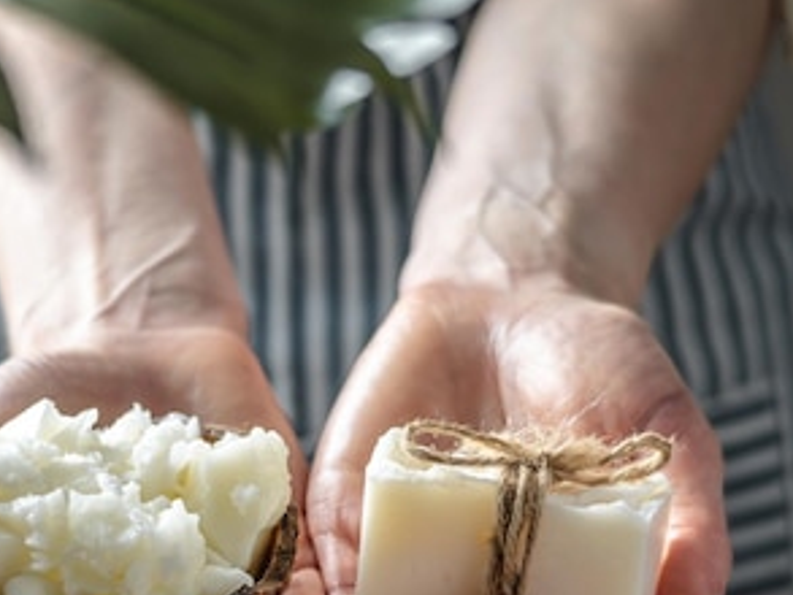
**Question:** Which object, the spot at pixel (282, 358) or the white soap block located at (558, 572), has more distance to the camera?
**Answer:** spot at pixel (282, 358)

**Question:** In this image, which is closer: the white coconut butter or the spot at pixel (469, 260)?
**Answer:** white coconut butter

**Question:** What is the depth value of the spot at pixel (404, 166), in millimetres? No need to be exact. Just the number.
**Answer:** 1204

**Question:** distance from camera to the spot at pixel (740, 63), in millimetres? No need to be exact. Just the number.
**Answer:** 1155

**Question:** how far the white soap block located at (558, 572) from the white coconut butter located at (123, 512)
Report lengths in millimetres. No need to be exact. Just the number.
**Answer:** 109

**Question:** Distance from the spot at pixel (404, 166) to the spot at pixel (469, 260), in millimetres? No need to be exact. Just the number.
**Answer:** 162

